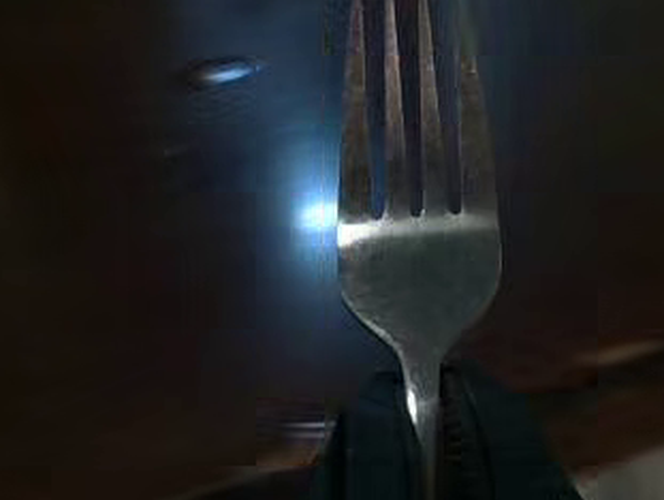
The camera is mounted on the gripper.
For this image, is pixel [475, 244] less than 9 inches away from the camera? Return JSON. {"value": true}
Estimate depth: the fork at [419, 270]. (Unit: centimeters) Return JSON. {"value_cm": 11.8}
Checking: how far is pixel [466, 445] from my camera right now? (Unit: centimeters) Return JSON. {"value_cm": 8.7}
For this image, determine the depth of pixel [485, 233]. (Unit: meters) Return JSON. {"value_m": 0.120}
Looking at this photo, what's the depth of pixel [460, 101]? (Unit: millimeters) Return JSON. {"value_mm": 140}
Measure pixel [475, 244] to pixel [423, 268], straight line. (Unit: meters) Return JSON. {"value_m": 0.008}
